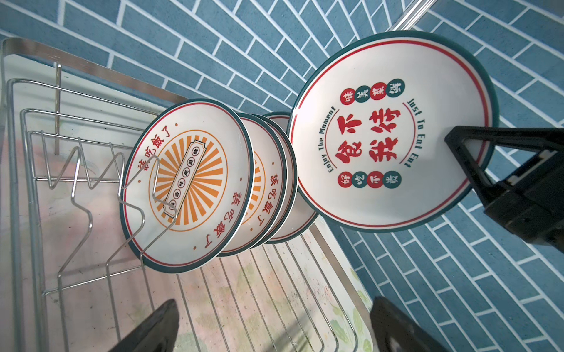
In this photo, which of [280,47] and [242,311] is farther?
[280,47]

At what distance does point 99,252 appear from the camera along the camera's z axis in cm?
21.8

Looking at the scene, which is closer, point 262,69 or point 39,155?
point 39,155

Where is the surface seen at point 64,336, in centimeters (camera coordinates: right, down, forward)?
(-18.1, 11.5, 16.8)

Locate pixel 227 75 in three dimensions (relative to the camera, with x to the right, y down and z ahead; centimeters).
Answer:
(-11.1, -25.7, 46.4)

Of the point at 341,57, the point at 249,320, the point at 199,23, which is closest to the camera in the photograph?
the point at 341,57

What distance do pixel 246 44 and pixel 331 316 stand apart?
0.564 meters

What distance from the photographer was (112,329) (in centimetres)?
18.9

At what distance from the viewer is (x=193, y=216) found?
21.8 centimetres

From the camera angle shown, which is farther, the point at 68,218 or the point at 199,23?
the point at 199,23

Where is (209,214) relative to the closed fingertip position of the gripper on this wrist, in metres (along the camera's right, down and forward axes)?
(-0.069, -0.029, 0.118)

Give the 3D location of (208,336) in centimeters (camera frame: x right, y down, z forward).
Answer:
(-7.9, 16.2, 23.7)

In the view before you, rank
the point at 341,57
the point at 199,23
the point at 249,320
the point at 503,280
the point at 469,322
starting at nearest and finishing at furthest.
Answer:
the point at 341,57 → the point at 249,320 → the point at 199,23 → the point at 503,280 → the point at 469,322

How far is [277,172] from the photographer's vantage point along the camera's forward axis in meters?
0.242

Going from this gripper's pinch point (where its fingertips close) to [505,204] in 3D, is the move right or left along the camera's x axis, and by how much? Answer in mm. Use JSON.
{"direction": "right", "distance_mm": 158}

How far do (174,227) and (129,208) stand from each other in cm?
7.0

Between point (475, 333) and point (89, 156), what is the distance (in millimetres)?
834

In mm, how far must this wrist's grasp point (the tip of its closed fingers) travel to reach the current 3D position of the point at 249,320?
224

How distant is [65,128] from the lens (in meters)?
0.271

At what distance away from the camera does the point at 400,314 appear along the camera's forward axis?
7.9 cm

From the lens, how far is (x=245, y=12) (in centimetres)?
38.5

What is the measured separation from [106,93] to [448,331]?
895mm

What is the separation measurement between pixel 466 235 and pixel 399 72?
0.479m

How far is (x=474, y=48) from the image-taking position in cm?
48.3

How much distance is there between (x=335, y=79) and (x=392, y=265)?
21.22 inches

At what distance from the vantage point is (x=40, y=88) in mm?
280

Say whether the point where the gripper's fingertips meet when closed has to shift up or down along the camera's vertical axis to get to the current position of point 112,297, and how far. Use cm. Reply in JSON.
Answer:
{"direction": "down", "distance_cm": 4.9}
